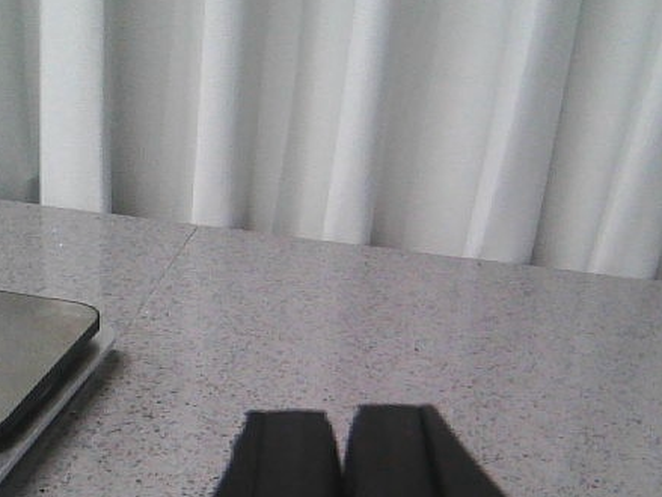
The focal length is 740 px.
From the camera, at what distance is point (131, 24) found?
683mm

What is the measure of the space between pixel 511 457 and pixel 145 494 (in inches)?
7.81

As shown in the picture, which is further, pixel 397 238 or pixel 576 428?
pixel 397 238

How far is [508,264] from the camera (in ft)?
2.361

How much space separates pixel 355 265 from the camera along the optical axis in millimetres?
667

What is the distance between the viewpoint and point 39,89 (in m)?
0.703

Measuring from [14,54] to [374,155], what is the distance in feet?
1.168

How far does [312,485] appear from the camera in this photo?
8.7cm

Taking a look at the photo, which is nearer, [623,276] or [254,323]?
[254,323]

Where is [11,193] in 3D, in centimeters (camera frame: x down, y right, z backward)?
(-5.5, -32.2, -75.0)

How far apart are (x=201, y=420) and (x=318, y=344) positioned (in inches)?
4.91

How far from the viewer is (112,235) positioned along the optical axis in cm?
66.4

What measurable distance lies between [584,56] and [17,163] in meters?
0.554

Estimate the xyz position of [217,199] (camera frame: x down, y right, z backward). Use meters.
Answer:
(-0.047, -0.110, -0.720)

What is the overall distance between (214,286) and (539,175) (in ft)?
1.086

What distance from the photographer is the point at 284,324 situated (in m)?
0.535

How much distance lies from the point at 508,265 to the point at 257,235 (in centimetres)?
24.3

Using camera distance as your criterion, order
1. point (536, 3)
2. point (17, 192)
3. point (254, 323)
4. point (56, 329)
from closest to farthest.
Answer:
point (56, 329) → point (254, 323) → point (536, 3) → point (17, 192)

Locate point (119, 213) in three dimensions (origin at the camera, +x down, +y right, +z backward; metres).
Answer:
(-0.035, -0.209, -0.736)

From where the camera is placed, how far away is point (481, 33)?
26.53 inches

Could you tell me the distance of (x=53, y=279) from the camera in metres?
0.563

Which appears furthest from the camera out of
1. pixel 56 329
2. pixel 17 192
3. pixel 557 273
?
pixel 17 192

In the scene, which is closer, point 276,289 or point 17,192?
point 276,289
